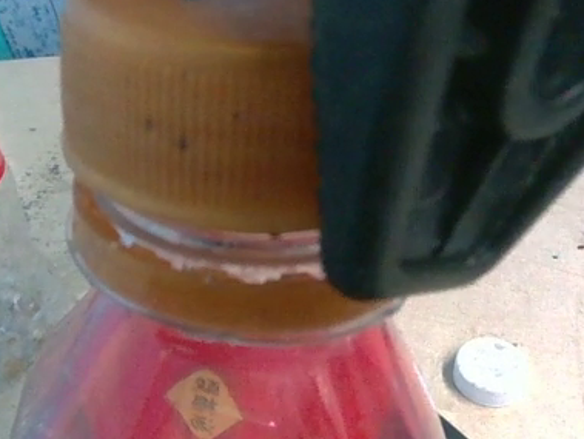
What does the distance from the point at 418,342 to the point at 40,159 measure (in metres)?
0.344

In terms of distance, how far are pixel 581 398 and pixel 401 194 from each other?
262 millimetres

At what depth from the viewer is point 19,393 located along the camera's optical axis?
29.2 cm

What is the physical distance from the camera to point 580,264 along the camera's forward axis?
33.1cm

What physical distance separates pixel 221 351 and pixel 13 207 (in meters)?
0.247

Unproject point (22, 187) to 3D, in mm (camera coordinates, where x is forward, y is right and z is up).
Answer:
(450, -209, 25)

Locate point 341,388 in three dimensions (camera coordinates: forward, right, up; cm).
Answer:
(6.3, 0.5, -1.8)

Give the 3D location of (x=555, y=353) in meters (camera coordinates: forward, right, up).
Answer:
(0.287, 0.121, -0.062)

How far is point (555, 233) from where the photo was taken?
0.352 m

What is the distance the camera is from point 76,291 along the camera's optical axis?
35.0 centimetres

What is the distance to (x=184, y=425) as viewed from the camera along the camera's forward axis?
0.196 ft

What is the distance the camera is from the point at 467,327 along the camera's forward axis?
0.304m

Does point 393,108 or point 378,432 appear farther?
point 378,432

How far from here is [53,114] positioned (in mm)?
547

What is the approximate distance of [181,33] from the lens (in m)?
0.046

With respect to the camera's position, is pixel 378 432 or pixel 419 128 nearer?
pixel 419 128

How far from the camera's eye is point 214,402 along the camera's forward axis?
60mm

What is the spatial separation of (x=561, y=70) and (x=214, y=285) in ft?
0.112

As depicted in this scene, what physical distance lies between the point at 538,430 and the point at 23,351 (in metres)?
0.254
